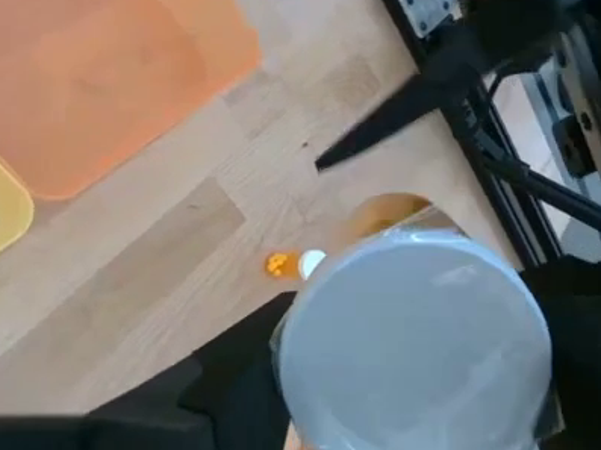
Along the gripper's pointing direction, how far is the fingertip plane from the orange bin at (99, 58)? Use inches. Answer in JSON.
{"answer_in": 10.6}
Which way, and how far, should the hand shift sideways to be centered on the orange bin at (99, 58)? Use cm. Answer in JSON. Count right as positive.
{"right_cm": -19.6}
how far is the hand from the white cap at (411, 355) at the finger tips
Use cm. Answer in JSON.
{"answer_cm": 2.9}
